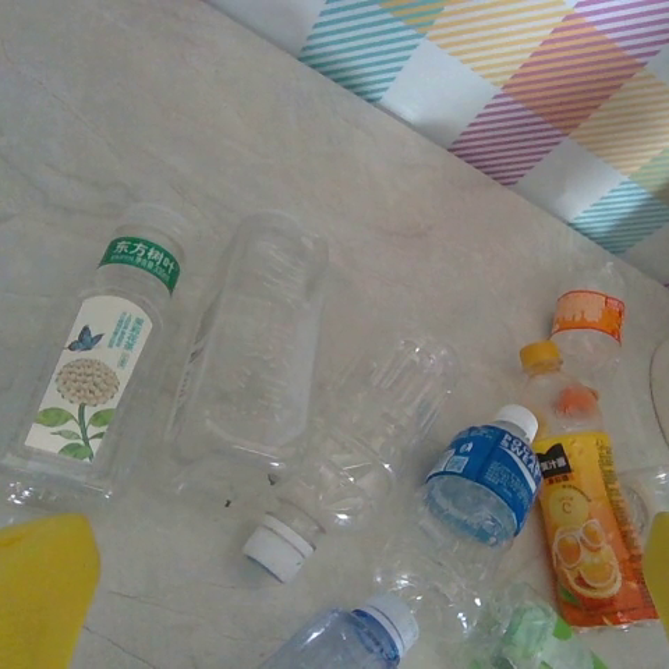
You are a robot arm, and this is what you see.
measured depth of the blue-labelled bottle at <368, 637> (cm): 26.3
tool tip to the orange bottle at <591, 535> (cm): 31.9
up/down move to align with the blue-labelled bottle at <368, 637> (tool frame) (cm; count up as positive): -17.4
